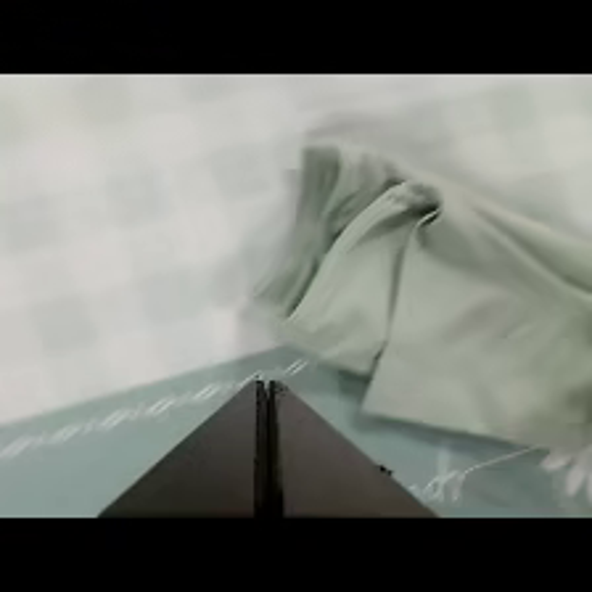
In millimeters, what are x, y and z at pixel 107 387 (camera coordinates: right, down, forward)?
(-122, 58, 457)

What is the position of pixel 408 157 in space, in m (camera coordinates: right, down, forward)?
(0.104, -0.117, 0.498)

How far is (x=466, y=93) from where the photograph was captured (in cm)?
50.7

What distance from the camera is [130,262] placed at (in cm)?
46.3

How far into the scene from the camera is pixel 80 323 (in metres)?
0.46

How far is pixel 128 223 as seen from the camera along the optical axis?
1.520ft

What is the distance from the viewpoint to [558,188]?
0.52 metres

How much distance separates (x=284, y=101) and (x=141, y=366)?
0.23 meters

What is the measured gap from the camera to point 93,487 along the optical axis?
0.45 metres

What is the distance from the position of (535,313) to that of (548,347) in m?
0.03

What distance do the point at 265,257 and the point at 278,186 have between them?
0.06m

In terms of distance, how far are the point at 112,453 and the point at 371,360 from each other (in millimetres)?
203

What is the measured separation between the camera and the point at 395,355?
490 mm

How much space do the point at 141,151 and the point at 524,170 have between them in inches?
11.94

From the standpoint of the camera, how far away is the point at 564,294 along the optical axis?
51.3 centimetres

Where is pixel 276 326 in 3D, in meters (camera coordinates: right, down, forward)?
(0.000, 0.015, 0.478)

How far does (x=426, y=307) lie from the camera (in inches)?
19.53

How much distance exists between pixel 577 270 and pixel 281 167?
255mm
